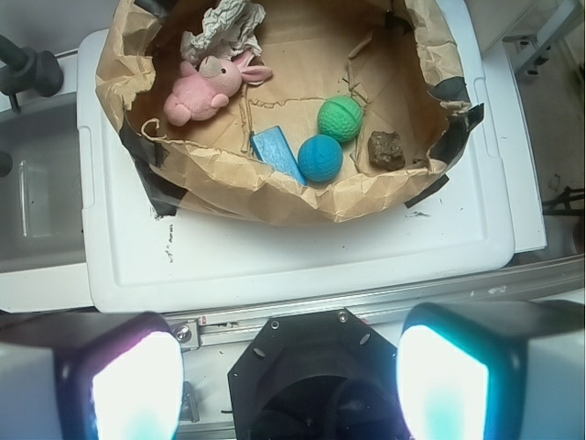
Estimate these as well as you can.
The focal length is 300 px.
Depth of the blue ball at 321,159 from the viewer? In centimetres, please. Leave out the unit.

26.8

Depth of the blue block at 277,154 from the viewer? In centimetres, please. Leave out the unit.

28.2

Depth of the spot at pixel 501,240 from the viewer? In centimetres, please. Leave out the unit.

30.0

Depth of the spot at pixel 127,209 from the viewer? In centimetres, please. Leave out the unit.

30.0

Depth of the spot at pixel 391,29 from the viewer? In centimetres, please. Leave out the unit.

28.3

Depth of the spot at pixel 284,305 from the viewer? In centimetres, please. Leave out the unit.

29.8

